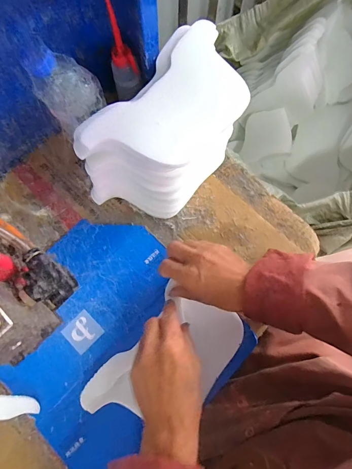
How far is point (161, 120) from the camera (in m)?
0.40
